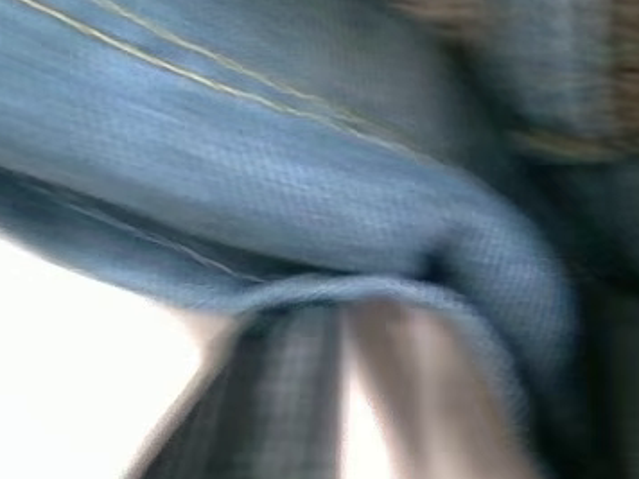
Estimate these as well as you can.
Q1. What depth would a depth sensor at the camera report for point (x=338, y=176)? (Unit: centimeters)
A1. roughly 8.5 centimeters

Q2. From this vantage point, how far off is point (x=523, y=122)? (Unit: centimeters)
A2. roughly 8.5 centimeters

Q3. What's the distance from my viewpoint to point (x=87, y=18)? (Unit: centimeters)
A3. roughly 8.8 centimeters

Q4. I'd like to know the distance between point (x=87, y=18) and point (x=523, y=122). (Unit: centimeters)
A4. roughly 5.4 centimeters

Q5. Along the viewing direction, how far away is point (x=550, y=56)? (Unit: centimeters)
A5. roughly 7.7 centimeters

